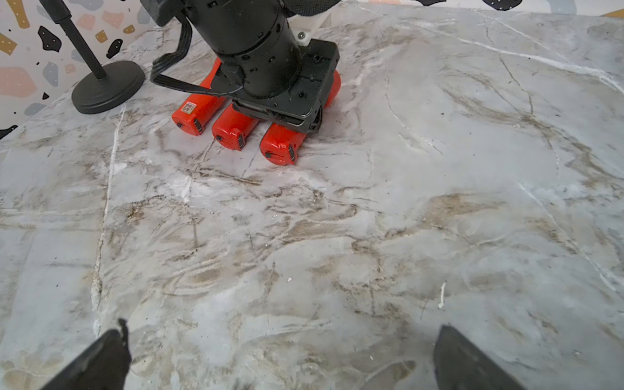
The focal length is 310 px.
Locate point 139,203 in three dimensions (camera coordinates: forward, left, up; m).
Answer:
(0.322, 0.186, -0.008)

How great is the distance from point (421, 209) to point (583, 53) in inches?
10.61

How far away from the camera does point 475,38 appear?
1.336 ft

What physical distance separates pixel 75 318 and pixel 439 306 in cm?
29.1

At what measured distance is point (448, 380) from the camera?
9.7 cm

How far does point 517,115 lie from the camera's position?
0.324 metres

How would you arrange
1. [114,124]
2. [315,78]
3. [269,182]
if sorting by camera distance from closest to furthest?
[315,78] < [269,182] < [114,124]

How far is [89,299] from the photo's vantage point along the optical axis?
0.871 ft

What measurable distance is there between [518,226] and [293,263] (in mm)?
175

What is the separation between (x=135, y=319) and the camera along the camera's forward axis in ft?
0.824

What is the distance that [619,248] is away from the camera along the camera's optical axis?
242 millimetres

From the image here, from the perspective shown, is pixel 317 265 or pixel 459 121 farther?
pixel 459 121

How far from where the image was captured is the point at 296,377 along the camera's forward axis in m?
0.218

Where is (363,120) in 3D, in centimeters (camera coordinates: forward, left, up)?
(34.7, -5.5, 7.8)

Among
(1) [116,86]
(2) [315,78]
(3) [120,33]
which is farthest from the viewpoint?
(3) [120,33]

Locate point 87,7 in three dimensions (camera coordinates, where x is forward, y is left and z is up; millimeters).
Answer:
(532, 430, 335)

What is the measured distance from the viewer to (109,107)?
0.432 meters

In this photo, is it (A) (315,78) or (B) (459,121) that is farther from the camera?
(B) (459,121)

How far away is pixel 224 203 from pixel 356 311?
15.5cm

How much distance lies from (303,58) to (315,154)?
10.2 cm

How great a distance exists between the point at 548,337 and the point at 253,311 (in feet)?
0.631

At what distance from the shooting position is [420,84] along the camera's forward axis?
370 mm

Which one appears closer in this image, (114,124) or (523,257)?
(523,257)
